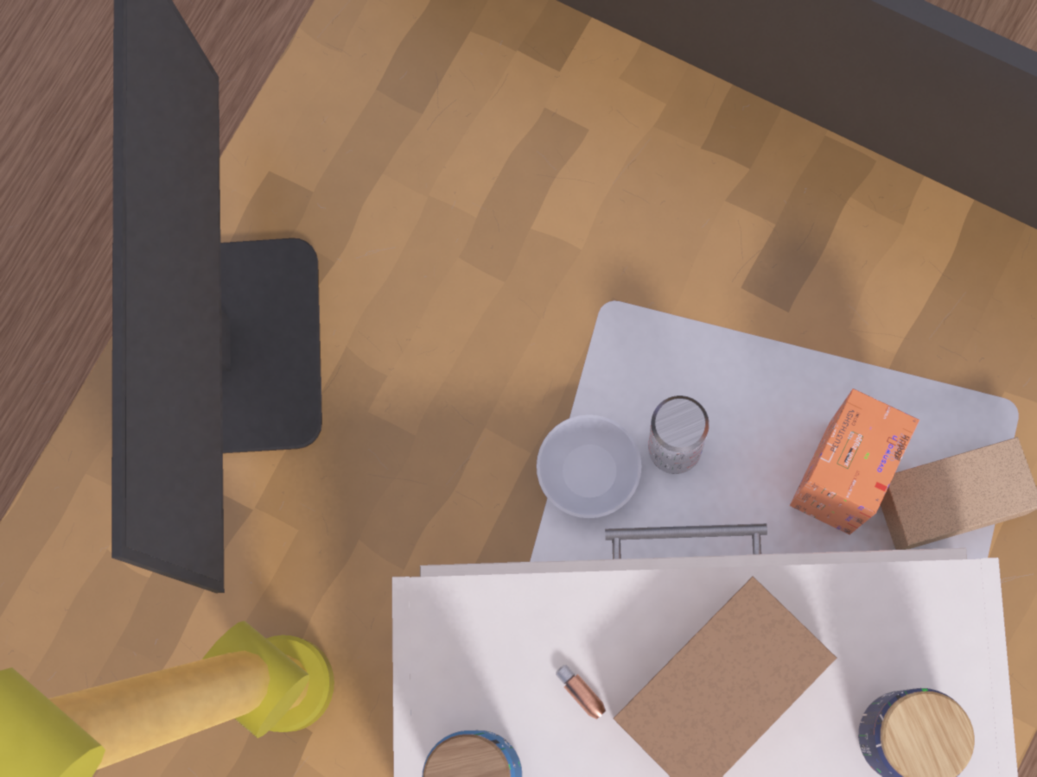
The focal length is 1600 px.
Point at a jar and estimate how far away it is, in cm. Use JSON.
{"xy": [916, 735], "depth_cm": 124.2}
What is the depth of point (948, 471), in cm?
150.1
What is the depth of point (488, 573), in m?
1.421
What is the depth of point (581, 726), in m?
1.373
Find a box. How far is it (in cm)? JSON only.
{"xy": [958, 495], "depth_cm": 149.6}
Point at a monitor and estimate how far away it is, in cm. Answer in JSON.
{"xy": [186, 314], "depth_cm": 141.7}
